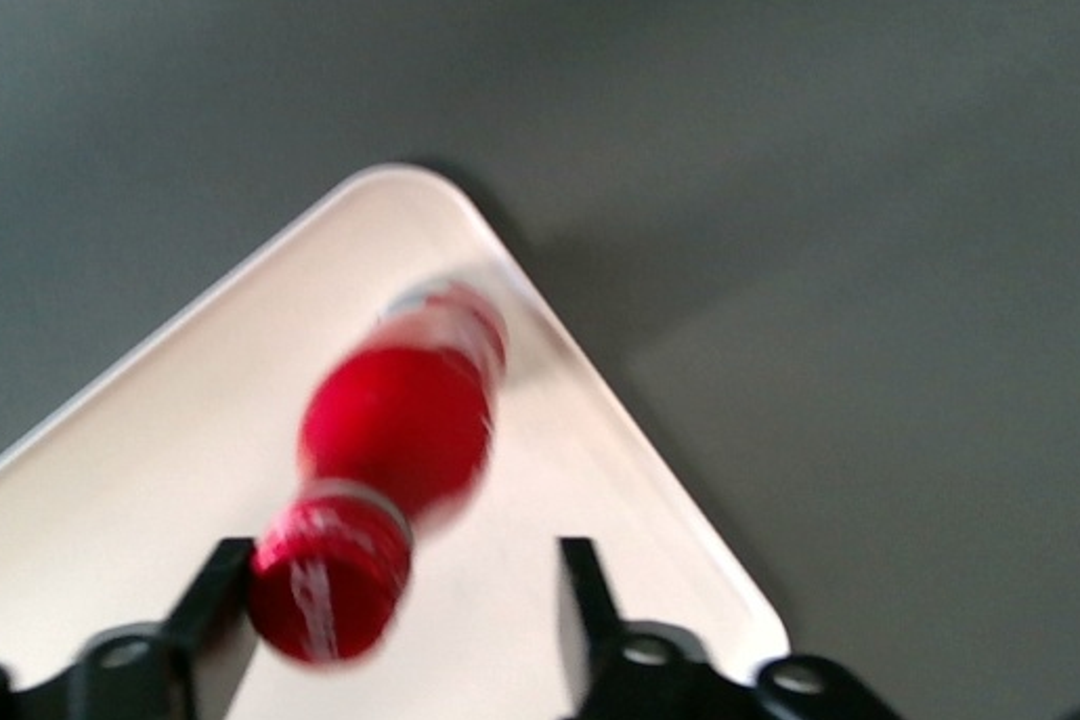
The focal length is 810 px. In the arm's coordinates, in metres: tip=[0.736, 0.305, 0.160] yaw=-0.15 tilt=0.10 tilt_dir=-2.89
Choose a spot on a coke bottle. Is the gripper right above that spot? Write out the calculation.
Coke bottle: pixel (374, 473)
Spot straight below the gripper: (397, 575)
Offset right in the picture ≈ -0.006 m
Offset up in the picture ≈ 0.016 m
Picture right, in the arm's axes = (cos(yaw), sin(yaw)) = (cos(-0.15), sin(-0.15)) = (0.989, -0.149)
Picture up, in the arm's axes = (-sin(yaw), cos(yaw)) = (0.149, 0.989)
Move = offset right · picture right + offset up · picture up = -0.006 · (0.989, -0.149) + 0.016 · (0.149, 0.989) = (-0.004, 0.017) m
Goal = tip + move = (0.736, 0.305) + (-0.004, 0.017) = (0.732, 0.322) m
Distance to move = √((-0.004)² + 0.017²) = 0.017 m
Lined up (within 0.02 m)? 0.017 < 0.02, so yes
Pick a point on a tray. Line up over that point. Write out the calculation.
Tray: pixel (82, 509)
Spot straight below the gripper: (397, 575)
Offset right in the picture ≈ -0.164 m
Offset up in the picture ≈ -0.065 m (as if seen from straight overhead; perspective puts the point's pixel above the landing spot)
Picture right, in the arm's axes = (cos(yaw), sin(yaw)) = (cos(-0.15), sin(-0.15)) = (0.989, -0.149)
Picture up, in the arm's axes = (-sin(yaw), cos(yaw)) = (0.149, 0.989)
Move = offset right · picture right + offset up · picture up = -0.164 · (0.989, -0.149) + (-0.065) · (0.149, 0.989) = (-0.172, -0.040) m
Goal = tip + move = (0.736, 0.305) + (-0.172, -0.040) = (0.564, 0.265) m
Distance to move = √((-0.172)² + (-0.040)²) = 0.177 m
Already lined up (within 0.02 m)? 0.177 ≥ 0.02, so no
